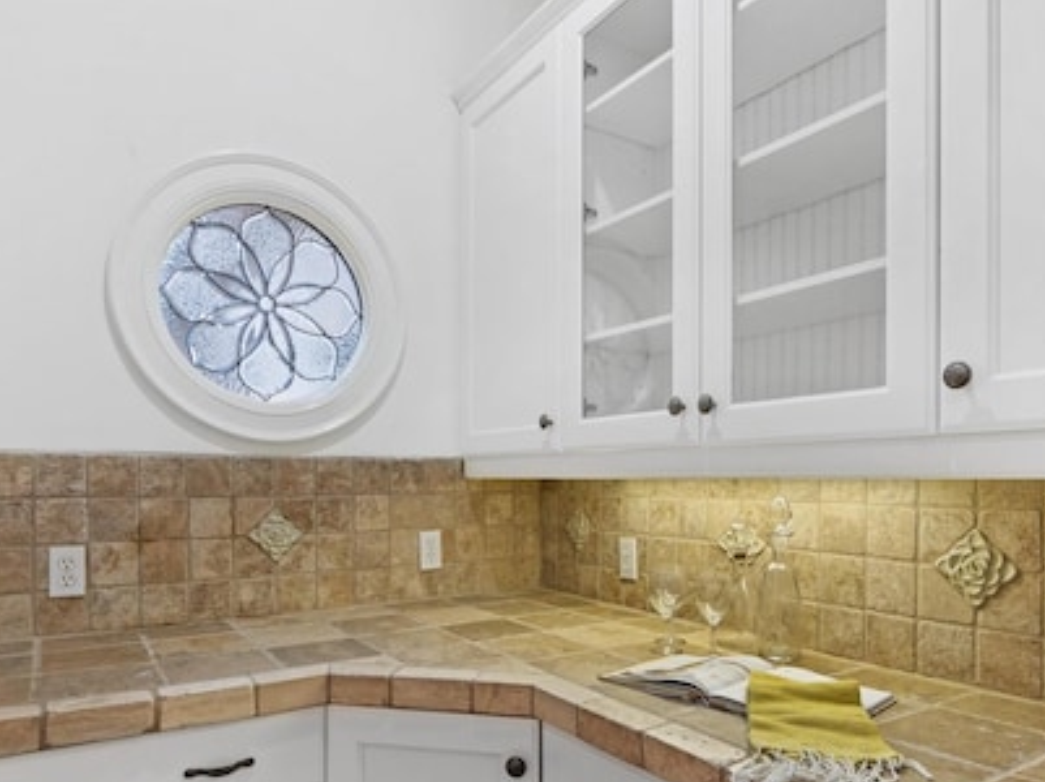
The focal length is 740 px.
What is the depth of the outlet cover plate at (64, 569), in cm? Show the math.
Endpoints: (66, 545), (66, 599)
Real size ≈ 11.5 cm
Size in pixels = 599 − 545 = 54 px
Distance from the camera = focal length × real size / size in pixels = 740 × 11.5 / 54 = 157.6 cm
